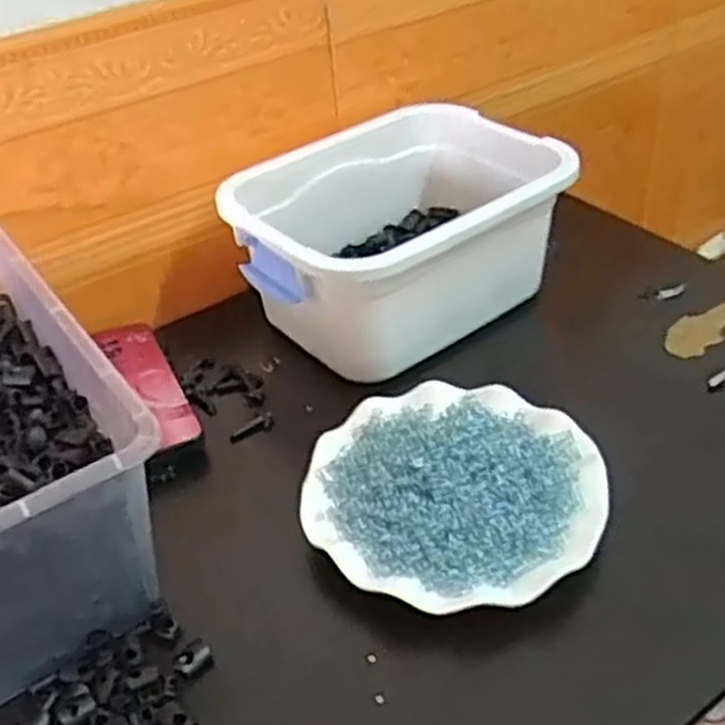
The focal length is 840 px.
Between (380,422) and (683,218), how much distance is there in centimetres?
70.3

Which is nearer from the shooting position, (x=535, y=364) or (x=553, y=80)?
(x=535, y=364)

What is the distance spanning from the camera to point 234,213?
617mm

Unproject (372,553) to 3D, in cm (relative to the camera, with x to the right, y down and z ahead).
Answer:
(0.6, 11.2, 49.0)

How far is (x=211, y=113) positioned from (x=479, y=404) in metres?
0.311

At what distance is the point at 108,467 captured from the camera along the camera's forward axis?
393 millimetres

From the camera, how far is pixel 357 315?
1.945ft

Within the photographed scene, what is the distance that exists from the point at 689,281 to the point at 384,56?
1.041 feet

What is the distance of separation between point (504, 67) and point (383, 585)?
0.549 meters

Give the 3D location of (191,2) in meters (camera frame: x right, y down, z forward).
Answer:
(-0.122, -0.257, 0.604)

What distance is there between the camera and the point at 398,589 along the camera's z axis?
0.472 m

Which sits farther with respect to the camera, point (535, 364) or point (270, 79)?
point (535, 364)

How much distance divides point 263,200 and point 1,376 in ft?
0.874

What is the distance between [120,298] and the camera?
2.267ft

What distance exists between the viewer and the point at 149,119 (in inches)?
24.77

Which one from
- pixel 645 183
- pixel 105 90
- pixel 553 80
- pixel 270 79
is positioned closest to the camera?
pixel 105 90

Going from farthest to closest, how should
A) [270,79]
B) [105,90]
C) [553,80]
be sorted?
[553,80], [270,79], [105,90]

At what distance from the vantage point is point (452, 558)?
479 millimetres

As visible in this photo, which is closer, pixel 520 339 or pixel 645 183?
pixel 520 339

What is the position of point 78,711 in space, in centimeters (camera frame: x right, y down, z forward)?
(-14.8, 18.2, 43.4)

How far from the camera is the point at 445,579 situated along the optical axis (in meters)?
0.473

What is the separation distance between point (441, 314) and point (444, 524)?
0.586 ft

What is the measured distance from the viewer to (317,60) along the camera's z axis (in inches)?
27.02
